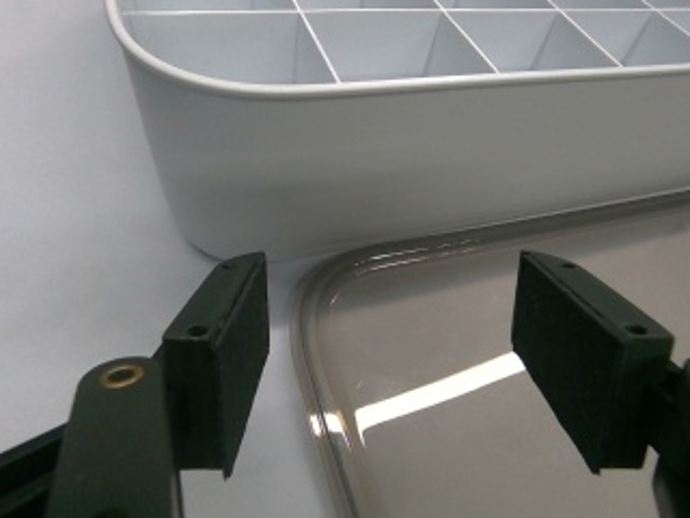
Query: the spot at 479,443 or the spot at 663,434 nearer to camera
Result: The spot at 663,434.
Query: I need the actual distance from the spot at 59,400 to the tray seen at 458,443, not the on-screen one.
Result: 11.7cm.
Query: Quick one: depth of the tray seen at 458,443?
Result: 14.2cm.
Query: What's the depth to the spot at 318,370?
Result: 14.9cm.
